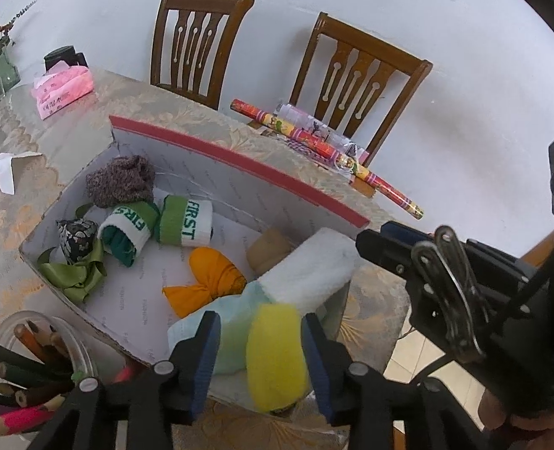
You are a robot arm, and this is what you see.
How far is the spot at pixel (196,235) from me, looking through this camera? 22.4 centimetres
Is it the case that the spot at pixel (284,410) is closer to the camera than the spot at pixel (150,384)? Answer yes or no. No
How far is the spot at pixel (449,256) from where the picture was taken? 7.9 centimetres
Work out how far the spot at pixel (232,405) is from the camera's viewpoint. 13.3 centimetres
